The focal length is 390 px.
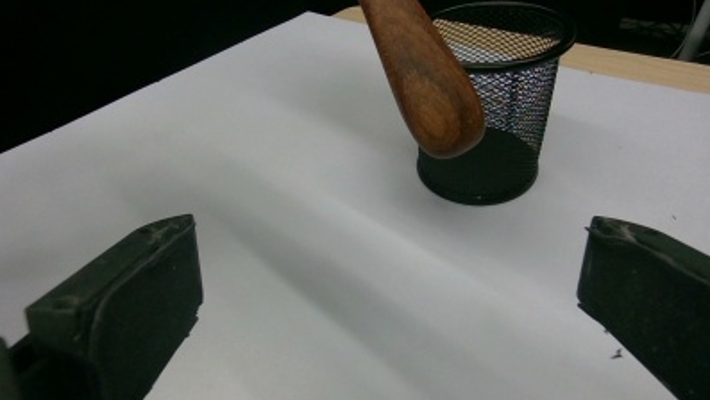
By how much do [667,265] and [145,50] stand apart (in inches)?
33.56

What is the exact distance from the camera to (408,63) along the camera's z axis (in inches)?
5.67

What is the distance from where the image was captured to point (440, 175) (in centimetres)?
25.5

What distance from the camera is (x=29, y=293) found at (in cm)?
24.9

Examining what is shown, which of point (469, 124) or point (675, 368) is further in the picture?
point (469, 124)

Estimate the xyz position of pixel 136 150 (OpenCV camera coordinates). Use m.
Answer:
(-0.202, -0.046, 0.358)

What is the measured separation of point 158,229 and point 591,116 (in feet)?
1.071

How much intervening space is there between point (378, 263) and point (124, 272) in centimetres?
17.9

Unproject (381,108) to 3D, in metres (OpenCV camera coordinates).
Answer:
(0.024, -0.083, 0.353)

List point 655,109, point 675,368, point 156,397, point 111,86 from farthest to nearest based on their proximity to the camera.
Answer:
point 111,86, point 655,109, point 156,397, point 675,368

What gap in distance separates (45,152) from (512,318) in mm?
437

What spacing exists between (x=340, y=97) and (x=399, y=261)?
0.206 m

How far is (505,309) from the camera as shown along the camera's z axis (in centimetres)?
19.8

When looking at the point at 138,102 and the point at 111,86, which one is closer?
the point at 138,102

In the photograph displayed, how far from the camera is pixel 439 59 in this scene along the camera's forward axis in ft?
0.467

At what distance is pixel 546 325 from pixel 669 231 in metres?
0.099

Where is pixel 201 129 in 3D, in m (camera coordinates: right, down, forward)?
(-0.147, -0.067, 0.370)

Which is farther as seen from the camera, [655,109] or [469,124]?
[655,109]

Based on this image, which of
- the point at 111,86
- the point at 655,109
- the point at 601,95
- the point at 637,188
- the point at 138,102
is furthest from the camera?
the point at 111,86

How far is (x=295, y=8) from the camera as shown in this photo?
34.27 inches

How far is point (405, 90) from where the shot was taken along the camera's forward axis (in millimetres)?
146

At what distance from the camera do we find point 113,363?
0.056 meters

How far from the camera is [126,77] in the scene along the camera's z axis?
0.722 meters
